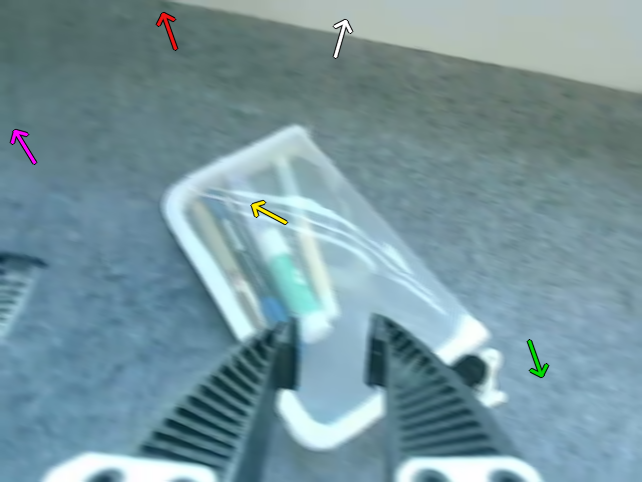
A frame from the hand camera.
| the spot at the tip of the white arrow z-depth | 43.5 centimeters |
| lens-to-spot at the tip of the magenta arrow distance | 36.4 centimeters |
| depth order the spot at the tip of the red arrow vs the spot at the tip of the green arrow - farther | the spot at the tip of the red arrow |
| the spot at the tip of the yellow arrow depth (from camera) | 34.0 centimeters |
